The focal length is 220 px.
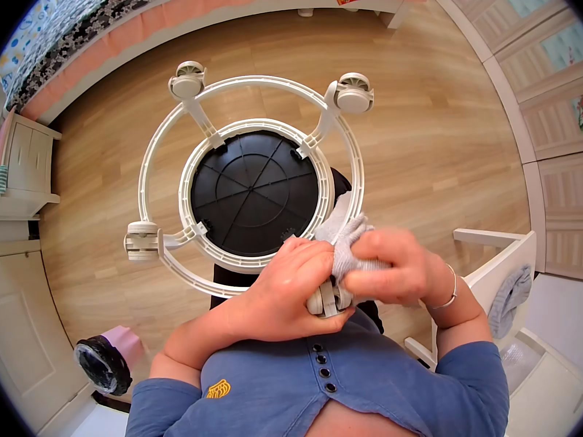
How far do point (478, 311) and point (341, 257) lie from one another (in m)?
0.263

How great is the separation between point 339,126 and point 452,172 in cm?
95.8

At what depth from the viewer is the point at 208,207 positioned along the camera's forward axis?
0.336m

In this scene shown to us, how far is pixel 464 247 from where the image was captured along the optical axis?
0.914 meters

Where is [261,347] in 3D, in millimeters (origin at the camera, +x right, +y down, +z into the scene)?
(-34, 137, 208)

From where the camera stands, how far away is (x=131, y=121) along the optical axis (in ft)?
2.601

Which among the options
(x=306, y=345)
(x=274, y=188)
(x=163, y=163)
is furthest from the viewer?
(x=163, y=163)

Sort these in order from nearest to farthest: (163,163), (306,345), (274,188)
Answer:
(306,345)
(274,188)
(163,163)

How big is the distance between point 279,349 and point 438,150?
108.5 cm

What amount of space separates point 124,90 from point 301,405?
1.564 metres

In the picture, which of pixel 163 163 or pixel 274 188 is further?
pixel 163 163

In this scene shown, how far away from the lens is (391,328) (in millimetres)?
925

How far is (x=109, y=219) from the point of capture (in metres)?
0.766

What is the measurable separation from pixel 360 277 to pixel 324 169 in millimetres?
219

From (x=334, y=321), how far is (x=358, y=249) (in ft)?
0.224

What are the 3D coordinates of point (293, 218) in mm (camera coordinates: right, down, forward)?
(3, 0, 333)

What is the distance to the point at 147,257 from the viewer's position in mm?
182

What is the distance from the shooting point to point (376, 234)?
162 millimetres

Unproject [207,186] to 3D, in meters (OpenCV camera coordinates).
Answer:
(-0.134, -0.051, 0.338)

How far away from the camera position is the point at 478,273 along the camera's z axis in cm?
41.4

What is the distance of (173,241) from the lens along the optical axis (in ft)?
0.933
